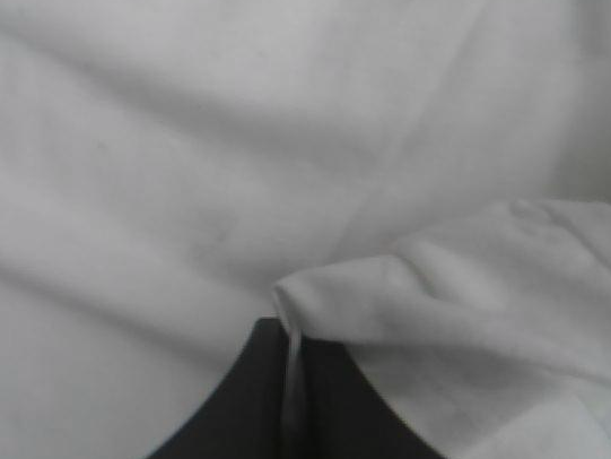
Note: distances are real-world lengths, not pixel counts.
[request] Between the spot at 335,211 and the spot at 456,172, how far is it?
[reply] 3.7 centimeters
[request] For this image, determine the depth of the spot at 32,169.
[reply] 17.9 centimeters
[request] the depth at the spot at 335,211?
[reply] 16.9 centimeters
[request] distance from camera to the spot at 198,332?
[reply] 17.5 centimeters
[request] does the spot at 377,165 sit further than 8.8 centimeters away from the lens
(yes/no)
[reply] yes
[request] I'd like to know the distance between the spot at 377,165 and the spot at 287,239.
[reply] 3.5 centimeters
